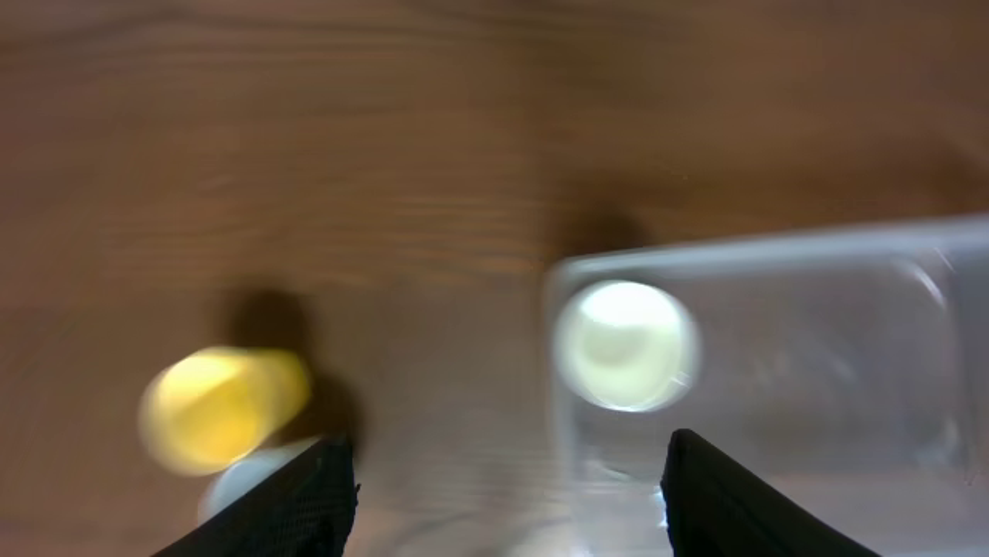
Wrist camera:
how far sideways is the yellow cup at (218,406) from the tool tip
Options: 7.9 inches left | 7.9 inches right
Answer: 7.9 inches left
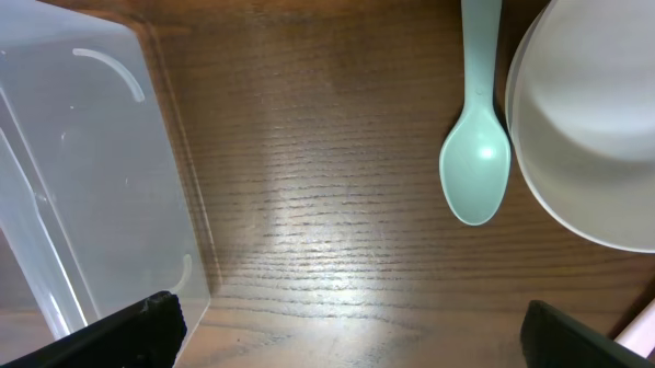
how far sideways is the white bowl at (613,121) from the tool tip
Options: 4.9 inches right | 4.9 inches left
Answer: 4.9 inches right
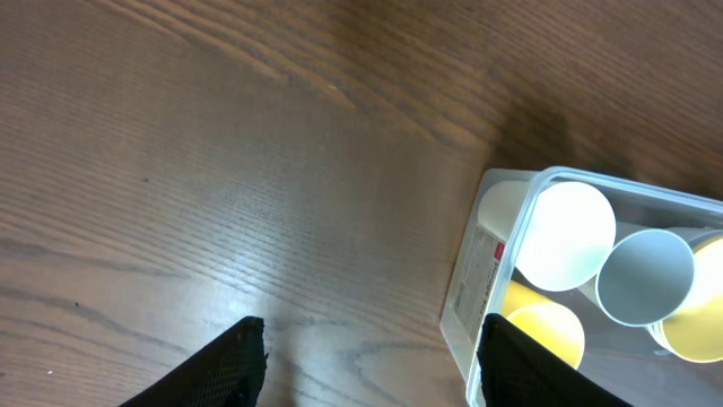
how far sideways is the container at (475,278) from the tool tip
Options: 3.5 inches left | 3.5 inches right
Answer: 3.5 inches right
